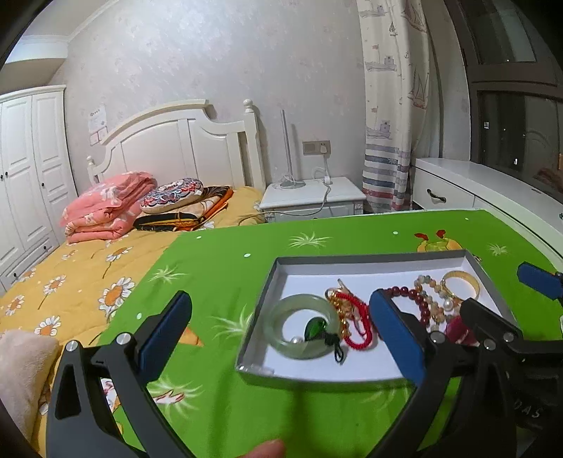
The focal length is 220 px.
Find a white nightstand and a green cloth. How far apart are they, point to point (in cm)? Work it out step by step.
White nightstand: at (345, 199), depth ≈ 100.6 cm
Green cloth: at (217, 412), depth ≈ 13.7 cm
Gap across the image ≈ 48.1 cm
Depth gap = 100.6 - 13.7 = 86.9 cm
Distance = √(gap across the image² + depth gap²) = √(48.1² + 86.9²) = 99.3 cm
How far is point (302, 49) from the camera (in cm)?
98.4
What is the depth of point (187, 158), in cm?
129.9
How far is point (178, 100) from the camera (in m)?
1.150
